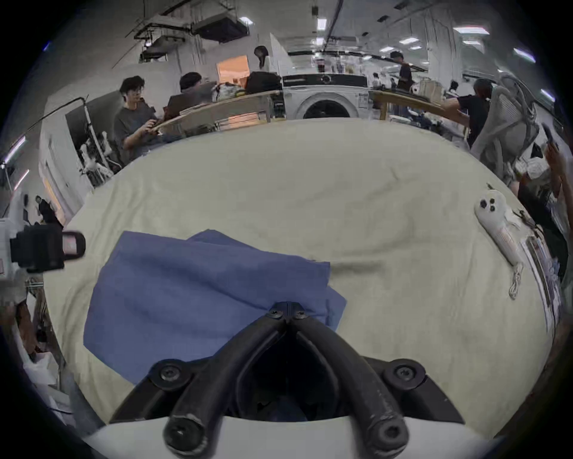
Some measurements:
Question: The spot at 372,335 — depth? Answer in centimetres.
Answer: About 10cm.

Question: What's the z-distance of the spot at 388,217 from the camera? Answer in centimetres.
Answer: 18cm from the camera.

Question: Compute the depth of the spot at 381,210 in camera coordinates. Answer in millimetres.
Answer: Depth: 189mm.

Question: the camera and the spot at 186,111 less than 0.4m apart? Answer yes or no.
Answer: No

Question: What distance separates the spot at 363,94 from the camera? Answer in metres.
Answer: I'd estimate 0.82m.

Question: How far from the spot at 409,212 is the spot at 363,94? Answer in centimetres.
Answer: Estimated: 114cm.

